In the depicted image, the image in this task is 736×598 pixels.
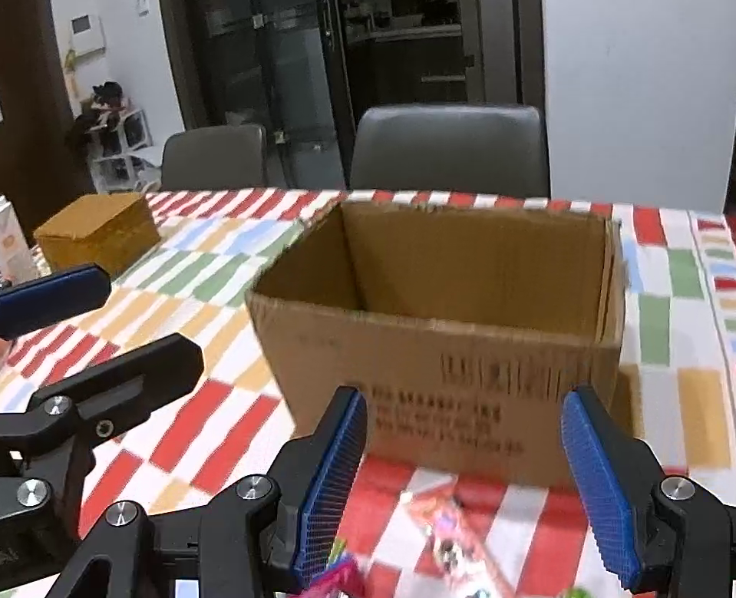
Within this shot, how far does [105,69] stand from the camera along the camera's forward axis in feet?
6.535

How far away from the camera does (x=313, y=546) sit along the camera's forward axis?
79 mm

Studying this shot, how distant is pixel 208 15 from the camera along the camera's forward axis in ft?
5.654

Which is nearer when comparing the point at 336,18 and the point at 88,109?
the point at 336,18

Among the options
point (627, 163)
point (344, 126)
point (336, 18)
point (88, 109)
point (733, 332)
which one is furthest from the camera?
point (88, 109)

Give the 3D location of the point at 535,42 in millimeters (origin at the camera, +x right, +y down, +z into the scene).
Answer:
(453, -738, 1151)

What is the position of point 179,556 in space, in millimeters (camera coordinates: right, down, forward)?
(-37, 47, 73)

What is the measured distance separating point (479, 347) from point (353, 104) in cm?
163.6

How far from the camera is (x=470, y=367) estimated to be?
0.250 m

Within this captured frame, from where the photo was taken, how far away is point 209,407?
0.447m

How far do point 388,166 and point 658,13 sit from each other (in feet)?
2.923

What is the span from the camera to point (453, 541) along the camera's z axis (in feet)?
0.925

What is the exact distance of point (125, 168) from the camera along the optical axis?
6.679 ft

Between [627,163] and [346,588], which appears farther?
[627,163]

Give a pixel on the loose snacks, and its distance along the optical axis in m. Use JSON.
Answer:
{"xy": [469, 563], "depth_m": 0.267}

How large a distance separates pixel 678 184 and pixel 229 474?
141.8 cm

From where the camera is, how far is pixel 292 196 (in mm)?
841

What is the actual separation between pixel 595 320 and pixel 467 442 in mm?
158
